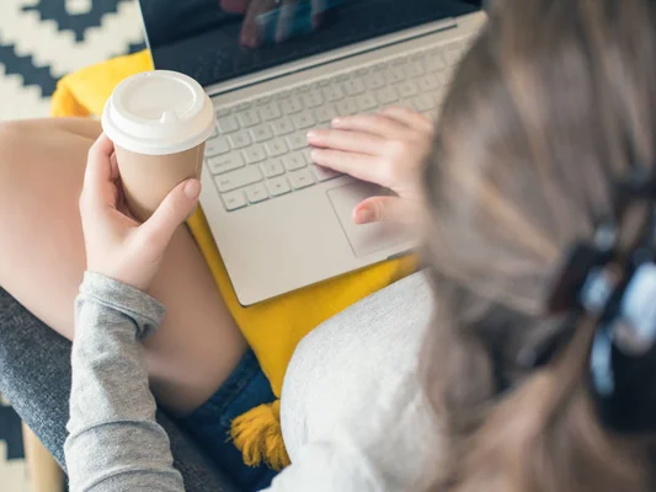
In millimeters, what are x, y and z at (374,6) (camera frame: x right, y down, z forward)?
(49, -250, 739)

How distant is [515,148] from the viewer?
0.29 meters

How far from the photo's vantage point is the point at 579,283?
275mm

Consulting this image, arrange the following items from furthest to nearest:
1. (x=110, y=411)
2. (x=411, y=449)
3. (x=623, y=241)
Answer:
(x=110, y=411), (x=411, y=449), (x=623, y=241)

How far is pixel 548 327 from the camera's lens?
302 millimetres

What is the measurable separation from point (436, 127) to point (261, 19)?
1.34 ft

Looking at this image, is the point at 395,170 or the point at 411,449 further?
the point at 395,170

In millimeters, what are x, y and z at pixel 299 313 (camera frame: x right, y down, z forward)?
(-27, 63, 662)

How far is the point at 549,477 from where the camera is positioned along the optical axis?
33 centimetres

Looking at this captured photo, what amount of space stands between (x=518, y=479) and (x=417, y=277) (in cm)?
23

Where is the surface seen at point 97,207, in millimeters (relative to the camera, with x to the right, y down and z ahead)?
(-186, -31, 570)

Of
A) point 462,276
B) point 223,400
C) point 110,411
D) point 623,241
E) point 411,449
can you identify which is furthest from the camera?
point 223,400

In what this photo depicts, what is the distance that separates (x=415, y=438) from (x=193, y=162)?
27 cm

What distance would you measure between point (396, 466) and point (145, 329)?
0.27m

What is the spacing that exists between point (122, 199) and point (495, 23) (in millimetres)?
396

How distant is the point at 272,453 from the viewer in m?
0.62

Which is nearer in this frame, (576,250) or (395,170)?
(576,250)

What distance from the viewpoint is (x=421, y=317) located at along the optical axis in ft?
1.64

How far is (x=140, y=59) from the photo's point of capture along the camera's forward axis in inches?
32.4

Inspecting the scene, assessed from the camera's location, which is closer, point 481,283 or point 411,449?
point 481,283

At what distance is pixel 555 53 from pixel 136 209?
1.35 feet

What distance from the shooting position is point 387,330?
0.49 meters

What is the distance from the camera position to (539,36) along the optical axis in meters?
0.29
